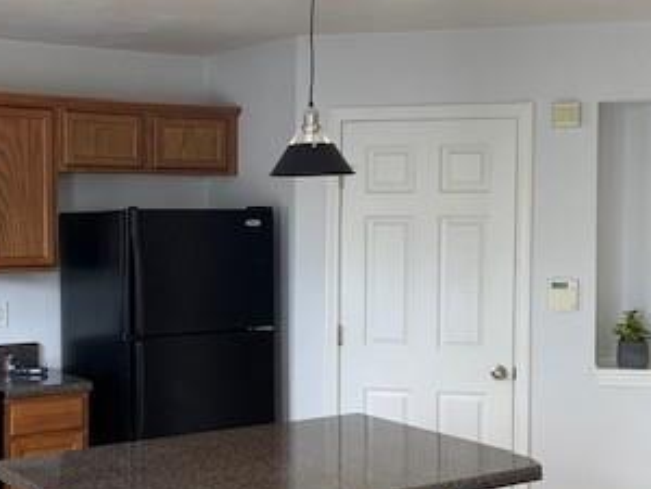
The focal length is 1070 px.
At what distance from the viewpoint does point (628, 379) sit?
4.44m

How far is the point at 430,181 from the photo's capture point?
4.56m

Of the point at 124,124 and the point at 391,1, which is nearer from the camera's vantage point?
the point at 391,1

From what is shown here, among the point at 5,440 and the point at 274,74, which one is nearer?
the point at 5,440

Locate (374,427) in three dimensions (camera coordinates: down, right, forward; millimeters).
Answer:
(560, 147, 3308)

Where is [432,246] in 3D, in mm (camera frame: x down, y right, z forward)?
(11, 444, 4562)

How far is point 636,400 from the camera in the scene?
4.44 metres

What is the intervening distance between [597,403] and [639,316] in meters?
0.41

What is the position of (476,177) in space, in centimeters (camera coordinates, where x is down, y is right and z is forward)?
(-28, 62, 454)

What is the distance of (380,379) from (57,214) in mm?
1553

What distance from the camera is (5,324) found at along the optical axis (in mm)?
4619

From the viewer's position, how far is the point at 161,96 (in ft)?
16.7

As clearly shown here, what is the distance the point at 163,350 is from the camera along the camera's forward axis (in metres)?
4.30

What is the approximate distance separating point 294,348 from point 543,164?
1.31m

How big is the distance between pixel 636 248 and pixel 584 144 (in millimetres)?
548

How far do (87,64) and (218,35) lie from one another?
68cm

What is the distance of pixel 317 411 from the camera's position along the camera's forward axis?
15.3 ft

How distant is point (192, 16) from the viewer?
4122 millimetres

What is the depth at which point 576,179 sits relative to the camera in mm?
4454

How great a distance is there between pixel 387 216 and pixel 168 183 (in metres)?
1.16
